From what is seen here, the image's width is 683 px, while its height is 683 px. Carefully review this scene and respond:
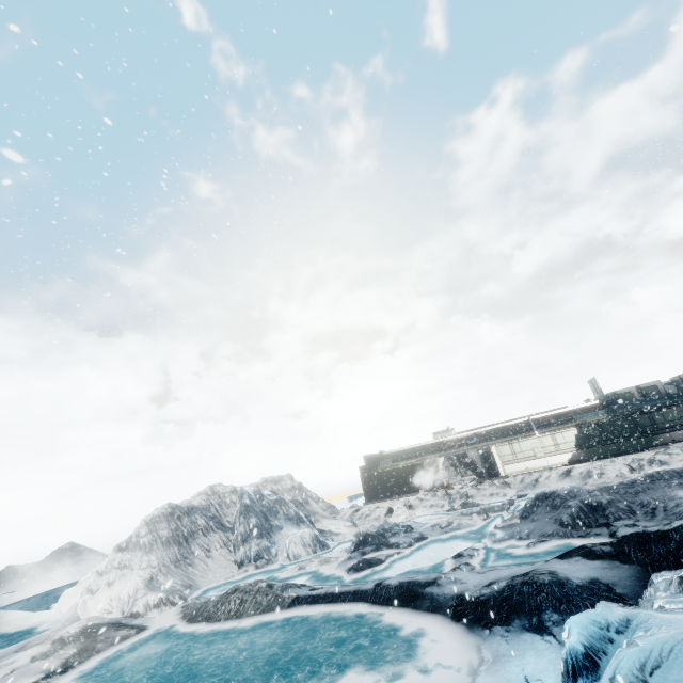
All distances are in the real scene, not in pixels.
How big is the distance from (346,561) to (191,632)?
780cm

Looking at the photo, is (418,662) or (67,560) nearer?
(418,662)

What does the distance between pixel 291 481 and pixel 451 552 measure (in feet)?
67.9

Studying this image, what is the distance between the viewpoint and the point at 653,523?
13.2 metres

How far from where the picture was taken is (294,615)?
13234mm

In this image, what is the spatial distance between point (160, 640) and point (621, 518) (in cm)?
1970

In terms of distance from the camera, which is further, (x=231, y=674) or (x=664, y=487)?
(x=664, y=487)

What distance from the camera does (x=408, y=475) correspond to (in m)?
35.1

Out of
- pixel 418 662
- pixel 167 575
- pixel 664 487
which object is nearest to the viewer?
pixel 418 662

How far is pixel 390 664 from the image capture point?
8.83 m

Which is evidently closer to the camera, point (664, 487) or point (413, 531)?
point (664, 487)

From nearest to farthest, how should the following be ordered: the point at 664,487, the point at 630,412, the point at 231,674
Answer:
1. the point at 231,674
2. the point at 664,487
3. the point at 630,412

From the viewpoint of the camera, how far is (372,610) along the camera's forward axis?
11867 millimetres

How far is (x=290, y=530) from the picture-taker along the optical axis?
2603 centimetres

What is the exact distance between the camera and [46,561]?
4241 cm

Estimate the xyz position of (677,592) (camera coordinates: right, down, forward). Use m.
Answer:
(7.18, 5.38, 7.31)

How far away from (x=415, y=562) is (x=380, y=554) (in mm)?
2368

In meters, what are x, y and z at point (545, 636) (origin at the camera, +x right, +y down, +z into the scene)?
(4.66, 6.73, 7.79)

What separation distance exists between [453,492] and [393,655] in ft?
78.2

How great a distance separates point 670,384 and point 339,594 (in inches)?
1732

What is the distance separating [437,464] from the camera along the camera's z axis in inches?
1331

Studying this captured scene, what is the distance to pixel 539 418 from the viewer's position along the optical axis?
33.4 meters

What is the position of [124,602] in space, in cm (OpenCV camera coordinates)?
(-1160, 1393, 1823)
